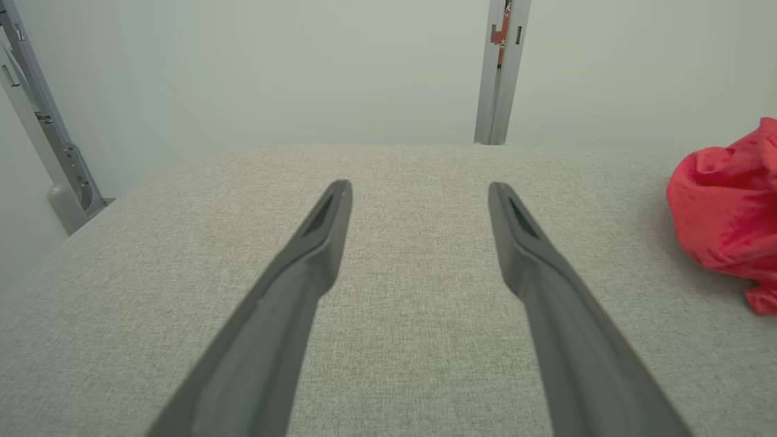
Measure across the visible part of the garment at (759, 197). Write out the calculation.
Physical size ≈ 13.5 cm
Edges: (759, 126), (759, 313)
Apparent size = 313 - 126 = 187 px
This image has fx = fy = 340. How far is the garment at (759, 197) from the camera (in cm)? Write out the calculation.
Depth = focal length * physical size / apparent size = 340 * 13.5 / 187 = 24.5 cm
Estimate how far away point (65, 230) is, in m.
0.631
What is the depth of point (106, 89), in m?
0.744
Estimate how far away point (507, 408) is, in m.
0.189
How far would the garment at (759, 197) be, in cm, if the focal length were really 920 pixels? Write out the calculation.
Depth = focal length * physical size / apparent size = 920 * 13.5 / 187 = 66.4 cm
